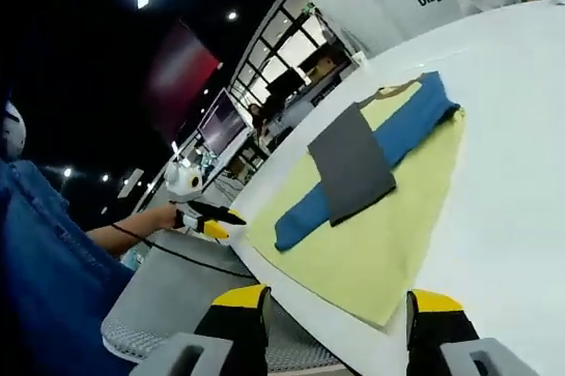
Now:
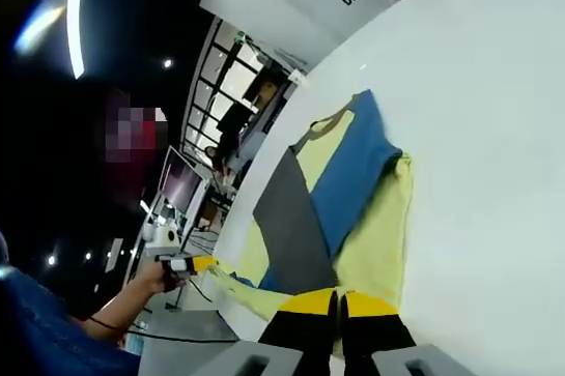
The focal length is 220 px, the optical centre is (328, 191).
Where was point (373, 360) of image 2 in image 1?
on the gripper
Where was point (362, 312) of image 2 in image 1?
on the gripper
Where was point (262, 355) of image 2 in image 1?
on the gripper
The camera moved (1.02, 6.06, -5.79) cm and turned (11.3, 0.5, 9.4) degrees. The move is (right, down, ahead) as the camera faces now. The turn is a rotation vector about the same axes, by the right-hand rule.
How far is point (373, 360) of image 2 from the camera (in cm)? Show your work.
Same point in image 1: it moves with the camera, so can't triangulate
Depth by eye ~ 4.9 cm
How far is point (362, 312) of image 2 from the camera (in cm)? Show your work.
Same point in image 1: it moves with the camera, so can't triangulate
Depth by eye ~ 8.3 cm
